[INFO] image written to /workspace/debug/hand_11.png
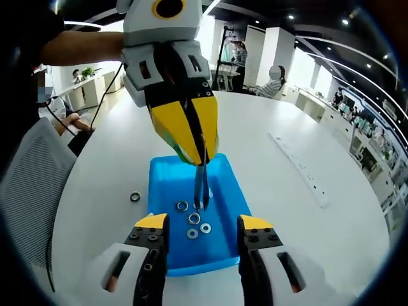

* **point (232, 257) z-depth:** 14.2 cm.
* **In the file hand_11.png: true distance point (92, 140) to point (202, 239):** 38.7 cm.
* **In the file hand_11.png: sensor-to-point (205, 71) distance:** 10.5 cm.
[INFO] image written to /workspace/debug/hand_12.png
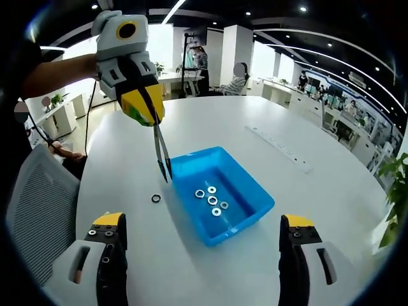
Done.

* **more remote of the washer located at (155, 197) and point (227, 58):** Point (227, 58).
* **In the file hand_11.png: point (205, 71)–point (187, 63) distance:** 1.9 cm.
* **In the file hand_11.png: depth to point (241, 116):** 47.7 cm.
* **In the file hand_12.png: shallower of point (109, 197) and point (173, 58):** Point (109, 197).
